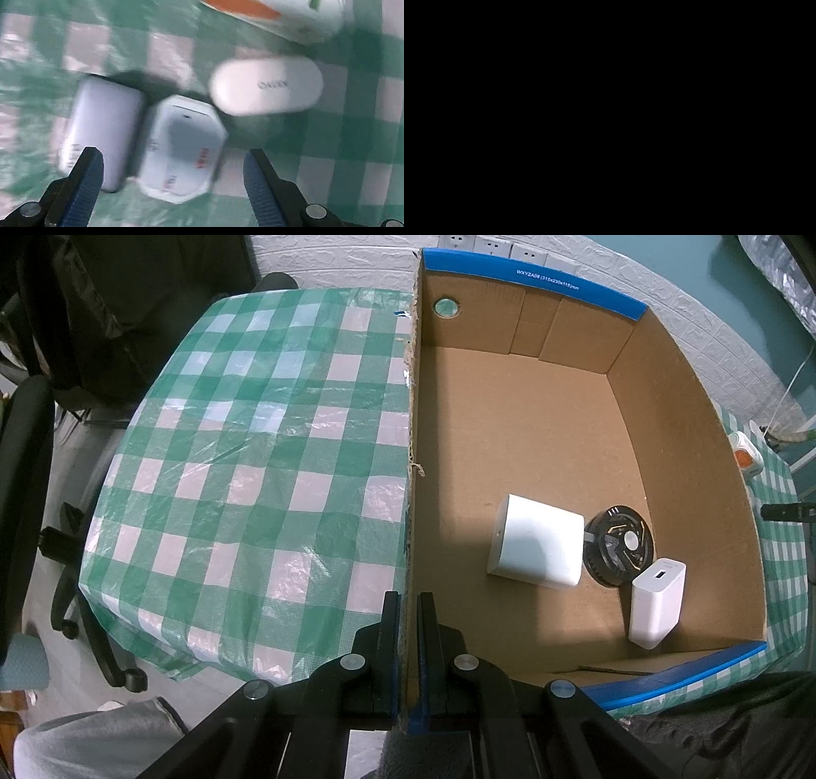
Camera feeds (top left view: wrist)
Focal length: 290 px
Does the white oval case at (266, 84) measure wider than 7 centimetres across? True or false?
false

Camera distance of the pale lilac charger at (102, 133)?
16.3 centimetres

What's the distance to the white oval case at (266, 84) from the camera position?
17.3 centimetres

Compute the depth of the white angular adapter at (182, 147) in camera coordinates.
17.9 centimetres

